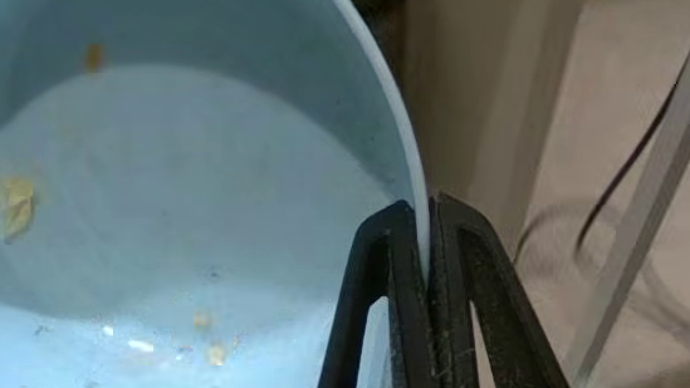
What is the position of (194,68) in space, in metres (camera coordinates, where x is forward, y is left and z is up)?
(0.171, 0.031, 0.026)

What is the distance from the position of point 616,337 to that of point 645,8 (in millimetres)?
846

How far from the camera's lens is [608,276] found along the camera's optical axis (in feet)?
2.127

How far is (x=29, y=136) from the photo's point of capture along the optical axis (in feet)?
0.588

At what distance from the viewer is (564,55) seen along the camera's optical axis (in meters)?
0.804

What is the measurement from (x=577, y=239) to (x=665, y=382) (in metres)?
0.233

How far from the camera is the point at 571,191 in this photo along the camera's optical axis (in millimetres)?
1178

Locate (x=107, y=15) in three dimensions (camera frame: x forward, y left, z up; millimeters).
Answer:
(168, 48, 36)

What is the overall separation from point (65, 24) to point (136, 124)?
0.081ft

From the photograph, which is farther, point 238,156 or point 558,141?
point 558,141

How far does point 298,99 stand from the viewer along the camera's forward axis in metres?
0.167

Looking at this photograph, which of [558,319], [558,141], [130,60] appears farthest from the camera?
[558,141]

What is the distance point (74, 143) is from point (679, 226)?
1.090 meters

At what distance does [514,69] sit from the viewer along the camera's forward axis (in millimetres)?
838

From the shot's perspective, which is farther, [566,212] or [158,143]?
[566,212]

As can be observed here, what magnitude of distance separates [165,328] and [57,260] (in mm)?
29

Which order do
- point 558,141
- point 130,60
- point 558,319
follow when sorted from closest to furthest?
point 130,60 < point 558,319 < point 558,141

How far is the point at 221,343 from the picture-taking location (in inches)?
7.27

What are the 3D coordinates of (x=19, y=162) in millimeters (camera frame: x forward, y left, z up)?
(180, 71, 7)

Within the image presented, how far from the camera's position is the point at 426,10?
100.1 centimetres

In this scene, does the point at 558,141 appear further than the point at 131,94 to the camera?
Yes

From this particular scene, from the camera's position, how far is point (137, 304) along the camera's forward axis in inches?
7.37

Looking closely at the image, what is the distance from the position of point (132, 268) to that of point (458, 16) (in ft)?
2.614
